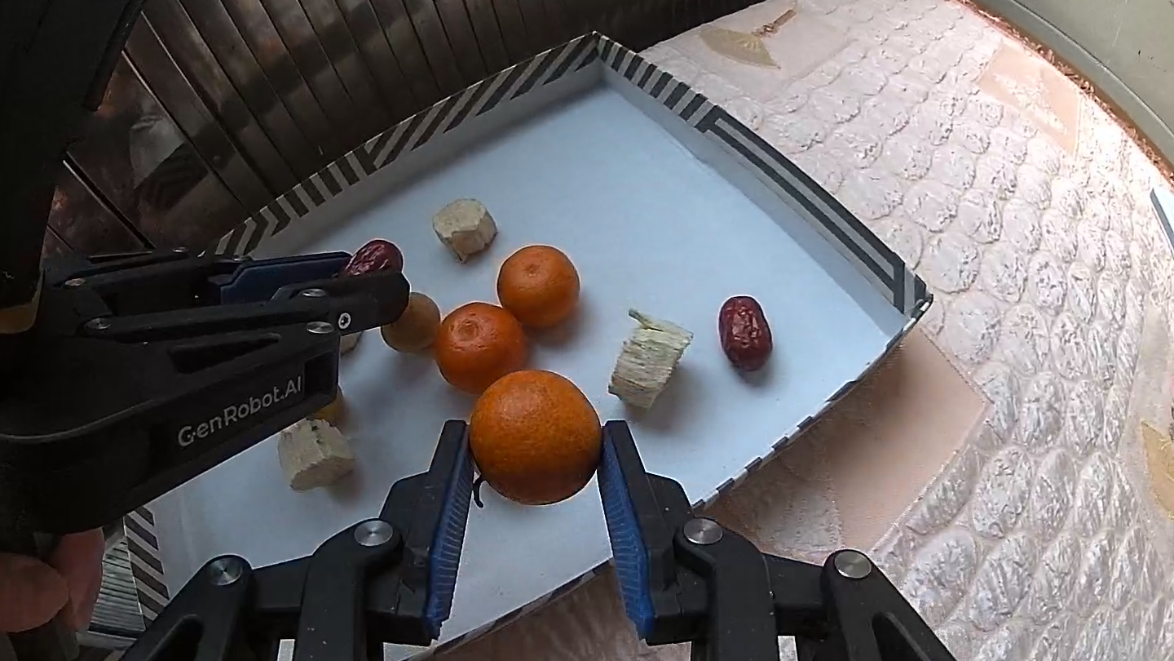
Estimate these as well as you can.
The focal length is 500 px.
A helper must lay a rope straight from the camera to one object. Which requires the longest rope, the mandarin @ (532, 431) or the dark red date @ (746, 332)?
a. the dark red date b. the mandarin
a.
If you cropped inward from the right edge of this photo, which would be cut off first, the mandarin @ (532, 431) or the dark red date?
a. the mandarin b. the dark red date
b.
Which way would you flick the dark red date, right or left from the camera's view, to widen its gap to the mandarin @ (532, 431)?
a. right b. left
a.
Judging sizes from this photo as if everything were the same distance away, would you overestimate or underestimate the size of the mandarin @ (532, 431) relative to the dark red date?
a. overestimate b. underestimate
a.
